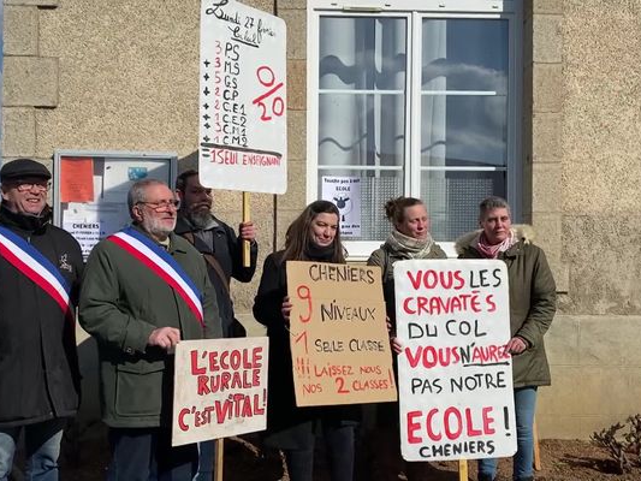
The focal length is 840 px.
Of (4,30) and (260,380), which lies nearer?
(260,380)

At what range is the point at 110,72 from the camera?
630 centimetres

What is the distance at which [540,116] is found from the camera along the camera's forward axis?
641 cm

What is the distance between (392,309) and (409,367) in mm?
384

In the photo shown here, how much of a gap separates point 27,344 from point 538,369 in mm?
2877

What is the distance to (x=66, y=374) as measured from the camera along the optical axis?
4.03 m

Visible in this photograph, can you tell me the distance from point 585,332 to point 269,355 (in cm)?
290

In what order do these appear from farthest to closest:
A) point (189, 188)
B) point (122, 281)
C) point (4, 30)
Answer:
point (4, 30) > point (189, 188) > point (122, 281)

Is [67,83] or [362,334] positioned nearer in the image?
[362,334]

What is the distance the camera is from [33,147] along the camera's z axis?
6.23 metres

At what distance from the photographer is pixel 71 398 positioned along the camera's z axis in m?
4.03

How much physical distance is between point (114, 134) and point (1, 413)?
2949 millimetres

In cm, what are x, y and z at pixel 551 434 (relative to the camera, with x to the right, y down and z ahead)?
(177, 149, 644)

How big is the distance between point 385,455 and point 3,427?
2.38 meters

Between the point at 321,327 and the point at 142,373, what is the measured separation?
1.02m

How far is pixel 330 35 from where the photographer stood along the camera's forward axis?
265 inches

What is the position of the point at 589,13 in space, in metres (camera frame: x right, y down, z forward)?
(2.07, -1.75, 6.49)

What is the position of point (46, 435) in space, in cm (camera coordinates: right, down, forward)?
(-134, 96, 408)

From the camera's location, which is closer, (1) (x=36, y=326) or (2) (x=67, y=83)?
(1) (x=36, y=326)

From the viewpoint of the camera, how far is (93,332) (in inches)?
148

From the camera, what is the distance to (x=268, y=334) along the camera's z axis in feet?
15.3

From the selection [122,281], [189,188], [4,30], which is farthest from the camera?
[4,30]

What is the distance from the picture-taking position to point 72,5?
6.28 metres
